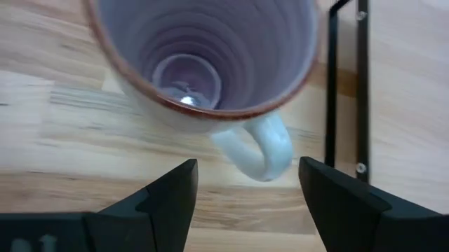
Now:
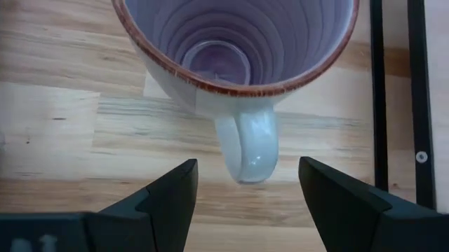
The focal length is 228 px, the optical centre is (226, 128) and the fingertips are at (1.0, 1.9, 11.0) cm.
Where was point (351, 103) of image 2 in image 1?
[306, 116]
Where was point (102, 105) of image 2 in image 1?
[54, 94]
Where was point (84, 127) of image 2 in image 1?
[30, 116]
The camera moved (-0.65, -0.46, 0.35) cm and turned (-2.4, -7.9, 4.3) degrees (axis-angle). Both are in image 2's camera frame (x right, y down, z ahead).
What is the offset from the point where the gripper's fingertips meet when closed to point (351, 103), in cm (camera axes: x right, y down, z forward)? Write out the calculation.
In image 1: (306, 116)
Lens distortion: small
With the camera's turn undone = (306, 116) rotated by (2.4, 7.9, -4.3) degrees = (342, 98)
Shift in x = 342 - 351 = -9 px, too small to triangulate
Depth ≈ 19.1 cm
Right of the camera = (x - centre x) * depth / focal length = (351 - 226) * 19.1 / 228 = 10.5 cm
Down from the camera = (y - centre y) * depth / focal length = (103 - 128) * 19.1 / 228 = -2.1 cm
From the fingertips = (right, down, depth) - fingertips = (10.5, -2.1, 19.1) - (1.0, 1.9, 11.0) = (9.5, -4.0, 8.1) cm
Between the fingers? no
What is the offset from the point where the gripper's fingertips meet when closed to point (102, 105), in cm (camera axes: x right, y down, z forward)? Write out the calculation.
In image 1: (54, 94)
Lens distortion: small
With the camera's turn undone = (54, 94) rotated by (2.4, 7.9, -4.3) degrees = (96, 98)
Shift in y = 98 - 105 = -7 px, too small to triangulate
Depth ≈ 16.2 cm
Right of the camera = (x - centre x) * depth / focal length = (102 - 226) * 16.2 / 228 = -8.8 cm
Down from the camera = (y - centre y) * depth / focal length = (105 - 128) * 16.2 / 228 = -1.6 cm
From the fingertips = (right, down, depth) - fingertips = (-8.8, -1.6, 16.2) - (1.0, 1.9, 11.0) = (-9.8, -3.5, 5.2) cm
Between the fingers? no
